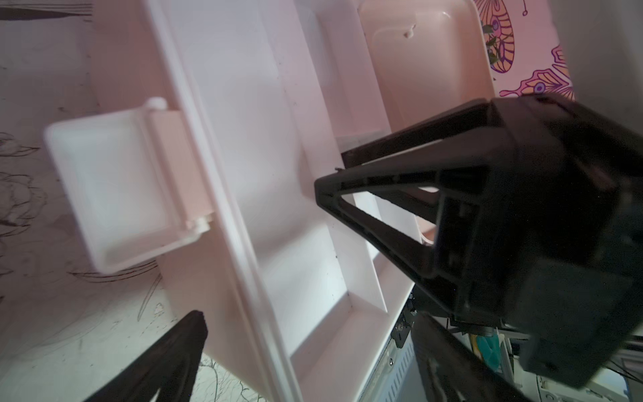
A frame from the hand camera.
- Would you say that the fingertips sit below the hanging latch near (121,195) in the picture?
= yes
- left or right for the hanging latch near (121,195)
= left
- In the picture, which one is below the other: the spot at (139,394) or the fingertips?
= the spot at (139,394)
